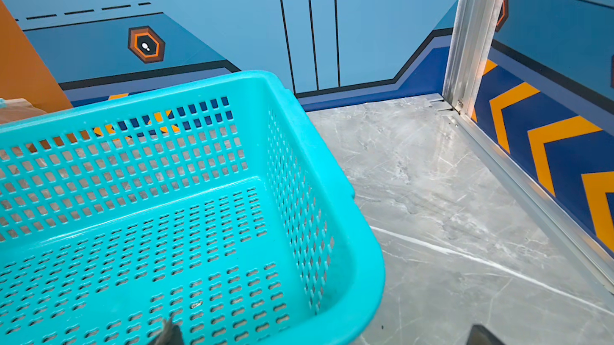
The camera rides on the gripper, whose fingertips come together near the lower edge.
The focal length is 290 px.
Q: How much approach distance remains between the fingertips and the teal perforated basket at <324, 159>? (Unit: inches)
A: Approx. 3.3 inches.
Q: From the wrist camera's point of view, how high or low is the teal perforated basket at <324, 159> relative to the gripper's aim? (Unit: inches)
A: 1.0 inches up.
